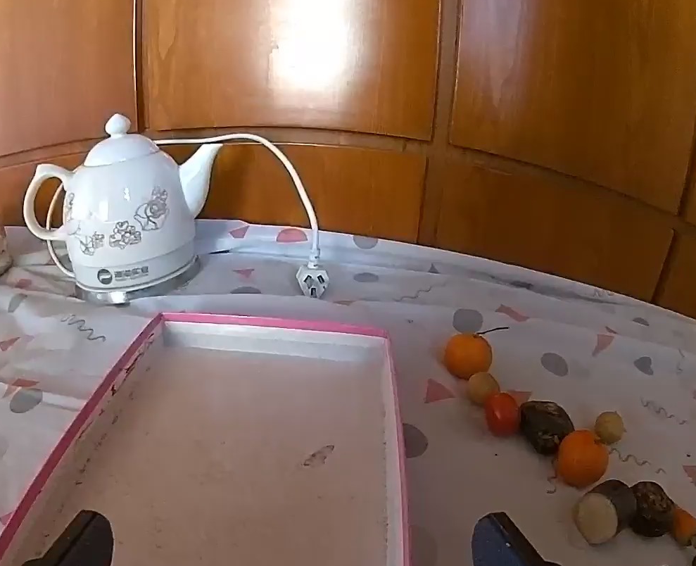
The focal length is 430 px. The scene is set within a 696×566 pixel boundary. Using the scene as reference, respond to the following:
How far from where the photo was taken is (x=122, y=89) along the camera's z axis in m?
0.491

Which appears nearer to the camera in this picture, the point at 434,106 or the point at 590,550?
the point at 590,550

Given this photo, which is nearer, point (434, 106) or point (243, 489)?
point (243, 489)

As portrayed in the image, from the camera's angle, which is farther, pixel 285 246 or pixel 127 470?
pixel 285 246

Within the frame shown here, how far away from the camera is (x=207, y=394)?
0.911 feet

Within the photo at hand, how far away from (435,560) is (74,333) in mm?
345

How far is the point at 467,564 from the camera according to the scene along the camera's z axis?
0.180 m

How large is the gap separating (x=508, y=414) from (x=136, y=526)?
0.806ft

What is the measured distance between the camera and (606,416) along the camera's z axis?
0.296 m

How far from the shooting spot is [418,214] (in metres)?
0.545

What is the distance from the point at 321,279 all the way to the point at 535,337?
22.6cm

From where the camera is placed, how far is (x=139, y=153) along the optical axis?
0.394m

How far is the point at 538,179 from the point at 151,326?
47.9 centimetres

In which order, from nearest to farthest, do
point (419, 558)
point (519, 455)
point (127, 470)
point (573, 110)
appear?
1. point (419, 558)
2. point (127, 470)
3. point (519, 455)
4. point (573, 110)

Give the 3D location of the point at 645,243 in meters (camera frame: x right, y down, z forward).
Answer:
(0.432, -0.085, 0.522)

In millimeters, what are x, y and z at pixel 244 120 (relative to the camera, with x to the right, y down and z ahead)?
(-121, -210, 509)

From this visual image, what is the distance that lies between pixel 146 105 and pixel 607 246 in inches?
25.43

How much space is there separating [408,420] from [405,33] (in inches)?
17.08

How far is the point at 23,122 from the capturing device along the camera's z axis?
0.501 metres

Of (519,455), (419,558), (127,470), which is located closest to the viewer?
(419,558)

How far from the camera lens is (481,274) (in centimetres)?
54.2

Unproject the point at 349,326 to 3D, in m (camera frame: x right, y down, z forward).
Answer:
(0.001, 0.034, 0.334)

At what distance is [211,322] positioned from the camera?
0.328 metres
